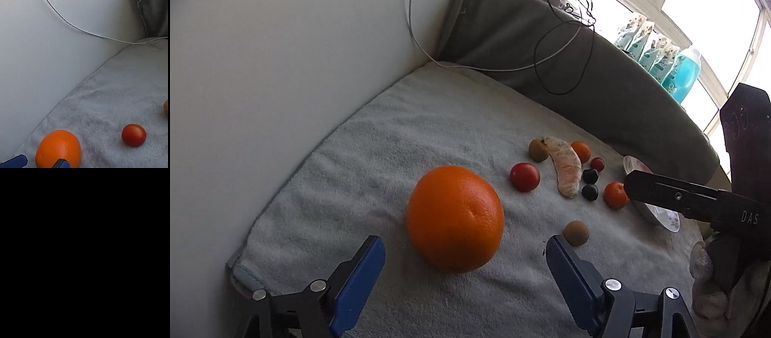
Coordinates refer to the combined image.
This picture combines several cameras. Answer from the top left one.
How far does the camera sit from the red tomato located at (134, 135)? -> 19.8 cm.
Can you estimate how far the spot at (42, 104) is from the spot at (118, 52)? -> 22.5 cm.
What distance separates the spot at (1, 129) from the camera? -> 31.1 cm.
